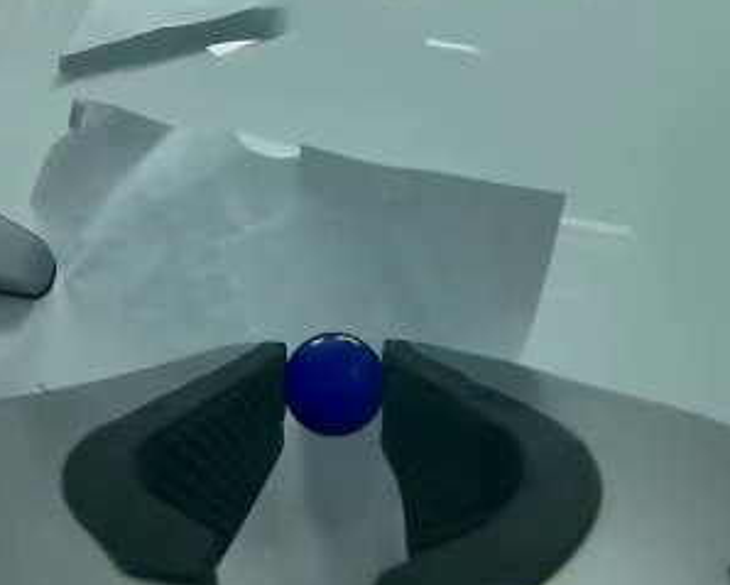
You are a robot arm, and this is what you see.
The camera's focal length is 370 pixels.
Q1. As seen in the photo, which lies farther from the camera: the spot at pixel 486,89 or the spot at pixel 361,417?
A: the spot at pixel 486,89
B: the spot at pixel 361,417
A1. A

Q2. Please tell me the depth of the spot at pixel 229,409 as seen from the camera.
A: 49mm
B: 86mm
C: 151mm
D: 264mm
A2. B

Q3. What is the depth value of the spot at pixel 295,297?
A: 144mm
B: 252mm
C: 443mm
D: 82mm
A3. A

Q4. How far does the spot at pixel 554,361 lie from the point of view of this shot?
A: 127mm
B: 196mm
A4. A

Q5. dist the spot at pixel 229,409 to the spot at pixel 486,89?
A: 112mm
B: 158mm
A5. B

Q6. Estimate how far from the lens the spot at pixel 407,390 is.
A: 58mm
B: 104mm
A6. B

